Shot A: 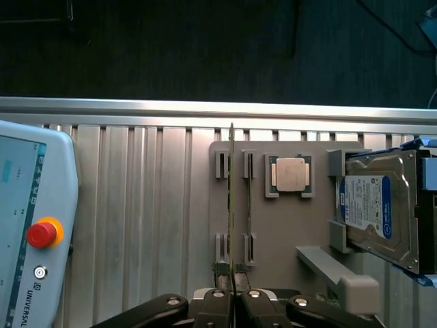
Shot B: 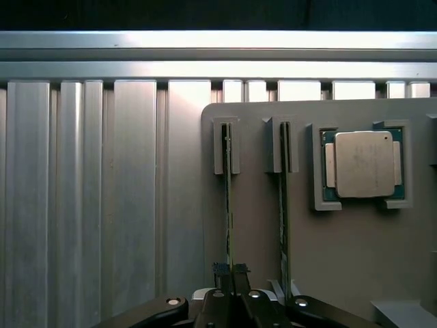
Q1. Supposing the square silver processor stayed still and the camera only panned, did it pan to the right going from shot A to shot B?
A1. No

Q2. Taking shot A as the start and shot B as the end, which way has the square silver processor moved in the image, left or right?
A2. Right

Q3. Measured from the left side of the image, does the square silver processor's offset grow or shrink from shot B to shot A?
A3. Shrink

